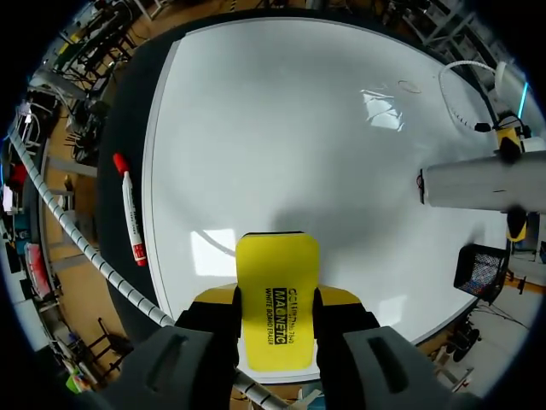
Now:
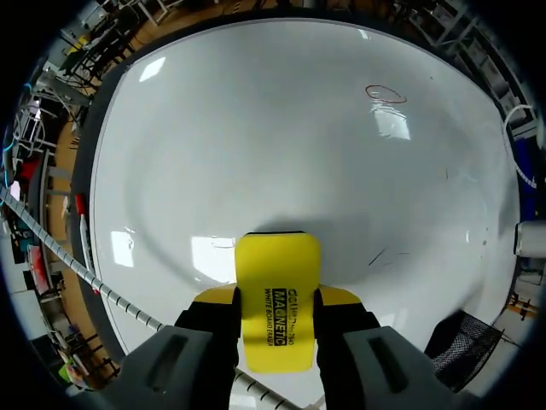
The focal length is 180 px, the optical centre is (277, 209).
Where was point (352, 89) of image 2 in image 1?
[391, 82]
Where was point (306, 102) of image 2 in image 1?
[369, 86]
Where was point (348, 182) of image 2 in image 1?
[400, 136]
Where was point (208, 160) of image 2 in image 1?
[314, 111]
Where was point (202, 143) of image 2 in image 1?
[306, 99]
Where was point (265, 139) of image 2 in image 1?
[351, 104]
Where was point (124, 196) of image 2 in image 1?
[214, 138]
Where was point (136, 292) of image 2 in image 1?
[222, 240]
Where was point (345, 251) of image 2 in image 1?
[405, 177]
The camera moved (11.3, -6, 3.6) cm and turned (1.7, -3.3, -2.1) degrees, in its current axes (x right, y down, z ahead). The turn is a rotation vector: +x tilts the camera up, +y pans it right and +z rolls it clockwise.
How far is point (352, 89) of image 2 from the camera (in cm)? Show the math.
Same point in image 1: (391, 82)
Lens distortion: too large to triangulate
Depth ≈ 13.6 cm
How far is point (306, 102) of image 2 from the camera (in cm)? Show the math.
Same point in image 1: (369, 86)
Lens distortion: too large to triangulate
Depth ≈ 13.8 cm
